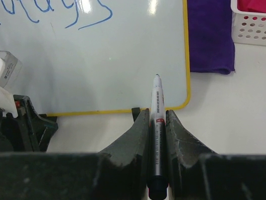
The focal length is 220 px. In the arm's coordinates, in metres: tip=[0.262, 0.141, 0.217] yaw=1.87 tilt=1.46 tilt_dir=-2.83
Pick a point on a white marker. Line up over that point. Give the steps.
White marker: pixel (158, 119)
Spot straight below the gripper: (158, 113)
Gap right in the image ≈ 0.001 m
Gap up in the image ≈ -0.008 m
Image right, in the arm's axes = (cos(yaw), sin(yaw)) = (cos(1.87), sin(1.87)) = (-0.295, 0.956)
Image up, in the arm's axes = (-sin(yaw), cos(yaw)) = (-0.956, -0.295)
Move = gap right × image right + gap up × image up = 0.001 × (-0.295, 0.956) + (-0.008) × (-0.956, -0.295) = (0.007, 0.003) m
Goal = tip + move = (0.262, 0.141) + (0.007, 0.003) = (0.269, 0.144) m
Length of the move = √(0.007² + 0.003²) = 0.008 m
Lined up to begin with (within 0.02 m)? 0.008 < 0.02, so yes
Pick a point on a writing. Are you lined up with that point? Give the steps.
Writing: pixel (44, 2)
Spot straight below the gripper: (158, 113)
Gap right in the image ≈ -0.152 m
Gap up in the image ≈ 0.179 m
Image right, in the arm's axes = (cos(yaw), sin(yaw)) = (cos(1.87), sin(1.87)) = (-0.295, 0.956)
Image up, in the arm's axes = (-sin(yaw), cos(yaw)) = (-0.956, -0.295)
Move = gap right × image right + gap up × image up = -0.152 × (-0.295, 0.956) + 0.179 × (-0.956, -0.295) = (-0.126, -0.198) m
Goal = tip + move = (0.262, 0.141) + (-0.126, -0.198) = (0.136, -0.057) m
Length of the move = √((-0.126)² + (-0.198)²) = 0.235 m
Lined up (within 0.02 m)? 0.235 ≥ 0.02, so no
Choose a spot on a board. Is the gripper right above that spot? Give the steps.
Board: pixel (100, 58)
Spot straight below the gripper: (158, 113)
Gap right in the image ≈ -0.093 m
Gap up in the image ≈ 0.136 m
Image right, in the arm's axes = (cos(yaw), sin(yaw)) = (cos(1.87), sin(1.87)) = (-0.295, 0.956)
Image up, in the arm's axes = (-sin(yaw), cos(yaw)) = (-0.956, -0.295)
Move = gap right × image right + gap up × image up = -0.093 × (-0.295, 0.956) + 0.136 × (-0.956, -0.295) = (-0.103, -0.129) m
Goal = tip + move = (0.262, 0.141) + (-0.103, -0.129) = (0.159, 0.012) m
Length of the move = √((-0.103)² + (-0.129)²) = 0.165 m
Lined up (within 0.02 m)? 0.165 ≥ 0.02, so no
